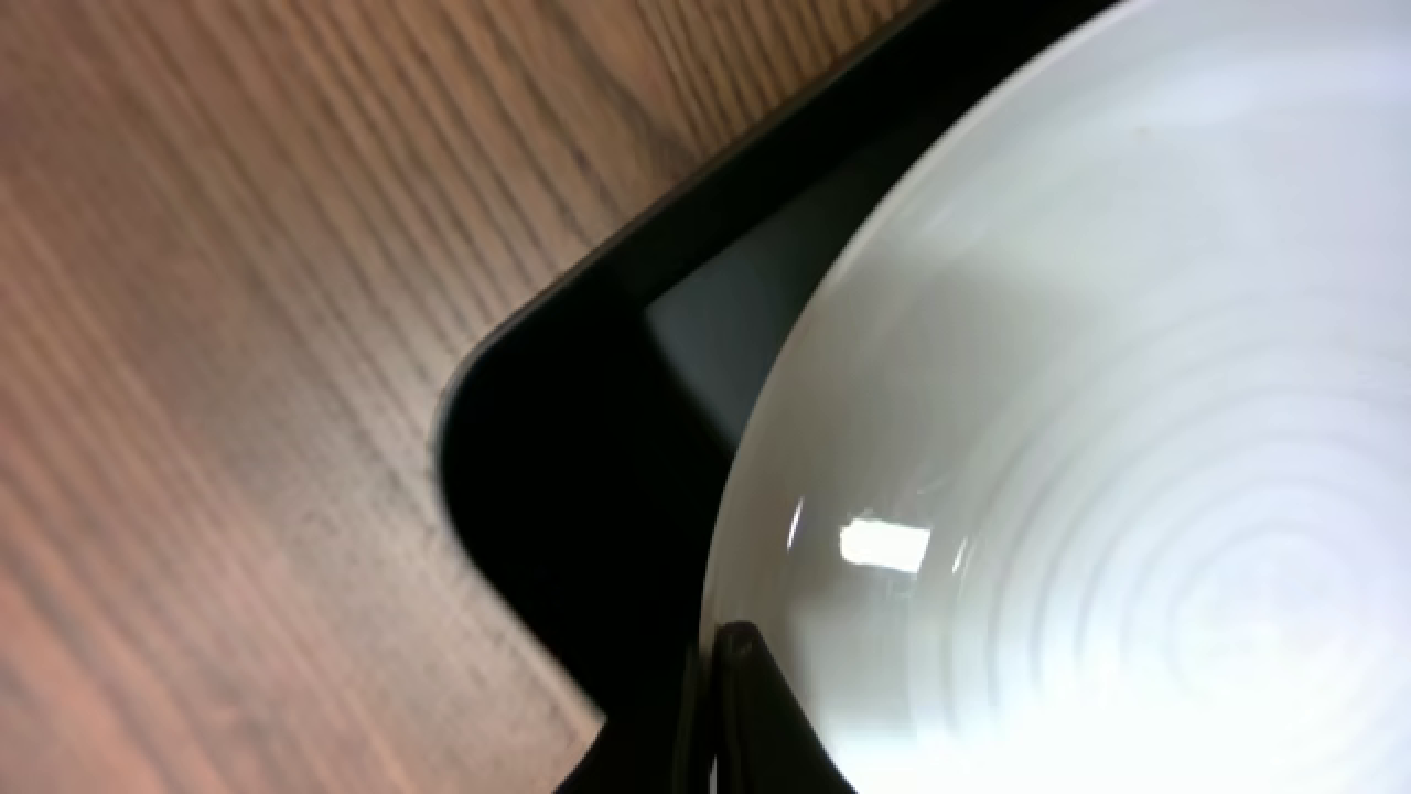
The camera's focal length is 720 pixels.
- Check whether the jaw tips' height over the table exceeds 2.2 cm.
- Yes.
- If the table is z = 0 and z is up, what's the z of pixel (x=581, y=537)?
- Relative to the table, the height of pixel (x=581, y=537) is 0.0 cm.
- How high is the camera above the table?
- The lens's height over the table is 12.7 cm.
